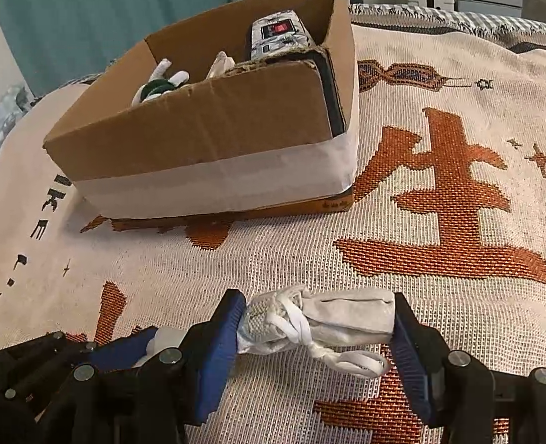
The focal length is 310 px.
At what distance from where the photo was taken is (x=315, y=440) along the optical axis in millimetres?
112

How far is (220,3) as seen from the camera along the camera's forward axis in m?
1.649

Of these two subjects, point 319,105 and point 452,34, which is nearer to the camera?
point 319,105

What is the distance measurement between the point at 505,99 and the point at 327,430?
0.981 ft

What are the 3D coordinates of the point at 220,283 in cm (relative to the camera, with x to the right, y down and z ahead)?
(-3.2, 3.7, 18.5)

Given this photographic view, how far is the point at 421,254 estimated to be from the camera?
6.24 inches

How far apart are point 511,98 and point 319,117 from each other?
0.221m

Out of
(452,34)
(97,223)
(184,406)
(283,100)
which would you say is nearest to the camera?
(184,406)

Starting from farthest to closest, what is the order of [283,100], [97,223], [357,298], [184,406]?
[97,223] → [283,100] → [357,298] → [184,406]

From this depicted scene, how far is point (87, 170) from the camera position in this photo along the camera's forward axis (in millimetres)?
186

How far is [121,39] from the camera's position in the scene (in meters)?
1.020

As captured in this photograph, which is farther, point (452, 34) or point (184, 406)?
point (452, 34)

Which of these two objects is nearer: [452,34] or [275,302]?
[275,302]

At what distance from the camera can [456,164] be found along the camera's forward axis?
188 mm

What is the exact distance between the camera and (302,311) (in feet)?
0.344

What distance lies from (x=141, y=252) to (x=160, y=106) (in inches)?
5.11

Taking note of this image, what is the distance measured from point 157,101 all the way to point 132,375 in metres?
0.120

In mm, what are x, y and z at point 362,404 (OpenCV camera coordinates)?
(37, 82, 115)

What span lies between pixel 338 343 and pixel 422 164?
15.4 centimetres

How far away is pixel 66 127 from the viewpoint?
19.9cm

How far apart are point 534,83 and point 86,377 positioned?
0.390 meters

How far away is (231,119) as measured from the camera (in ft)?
0.463

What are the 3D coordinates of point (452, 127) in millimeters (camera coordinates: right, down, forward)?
(142, -76, 209)
